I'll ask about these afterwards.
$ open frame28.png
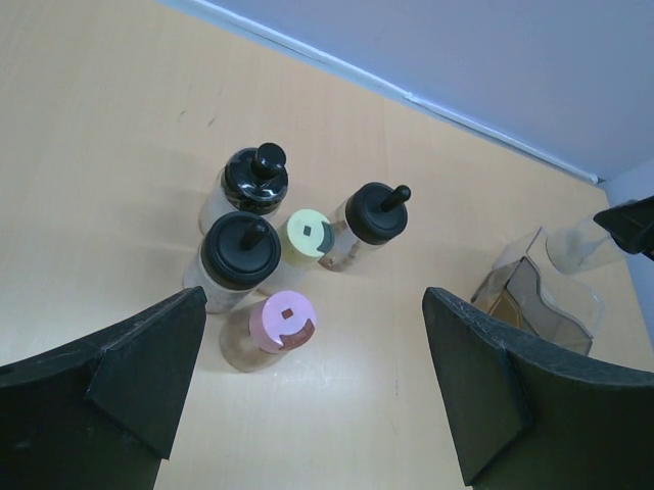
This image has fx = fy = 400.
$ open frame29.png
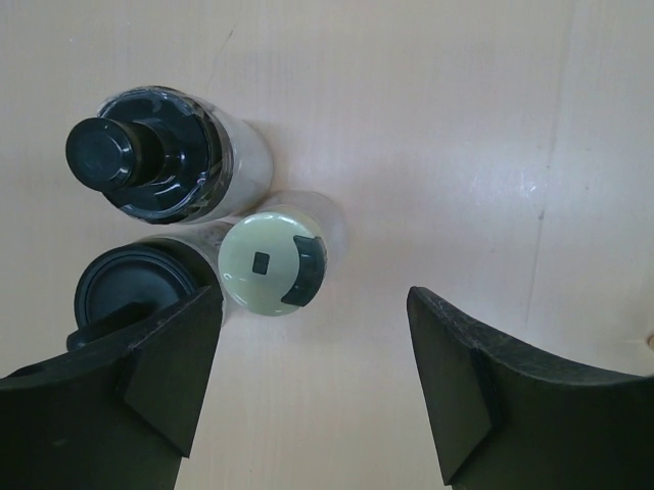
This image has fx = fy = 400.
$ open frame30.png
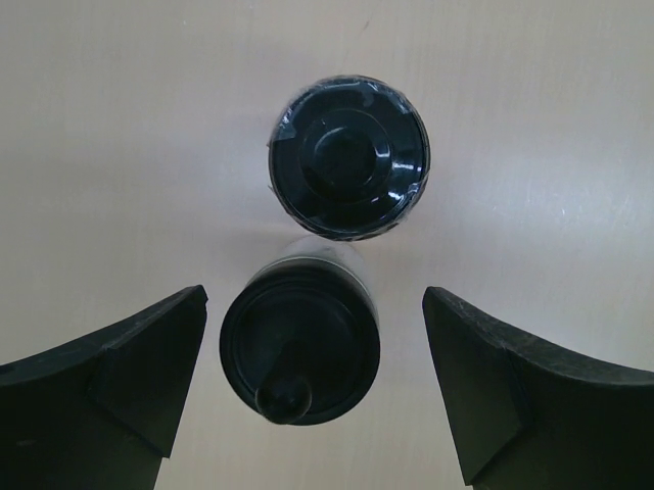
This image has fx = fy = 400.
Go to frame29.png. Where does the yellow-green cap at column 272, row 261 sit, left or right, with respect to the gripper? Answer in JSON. {"estimate": "left"}
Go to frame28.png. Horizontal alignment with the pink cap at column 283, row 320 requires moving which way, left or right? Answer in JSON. {"estimate": "left"}
